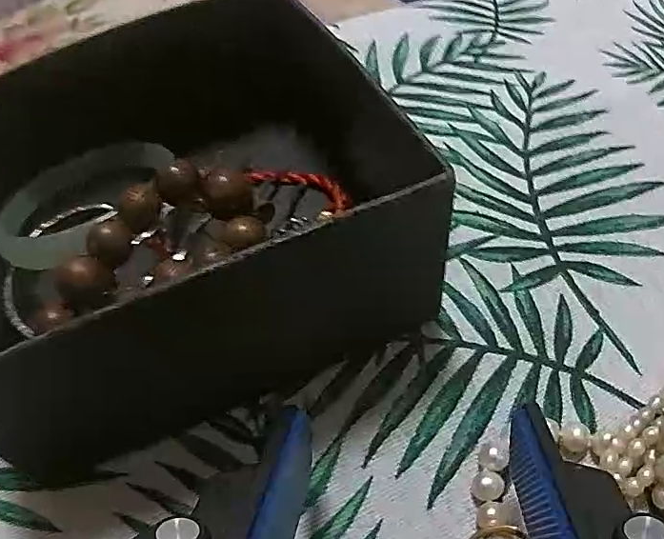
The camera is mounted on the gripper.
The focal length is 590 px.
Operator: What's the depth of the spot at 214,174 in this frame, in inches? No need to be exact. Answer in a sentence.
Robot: Judging by eye, the spot at 214,174 is 7 inches from the camera.
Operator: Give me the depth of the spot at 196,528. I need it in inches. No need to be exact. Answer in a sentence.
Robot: The z-distance from the camera to the spot at 196,528 is 3 inches.
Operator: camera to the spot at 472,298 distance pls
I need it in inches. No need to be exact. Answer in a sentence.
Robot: The distance between the lens and the spot at 472,298 is 7 inches.
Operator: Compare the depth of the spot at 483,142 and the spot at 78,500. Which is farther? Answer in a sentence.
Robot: Of the spot at 483,142 and the spot at 78,500, the one farther from the camera is the spot at 483,142.
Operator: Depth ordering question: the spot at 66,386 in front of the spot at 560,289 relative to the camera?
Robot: Yes.
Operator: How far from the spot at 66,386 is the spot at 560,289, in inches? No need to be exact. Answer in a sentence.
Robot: distance from the spot at 560,289 to the spot at 66,386 is roughly 6 inches
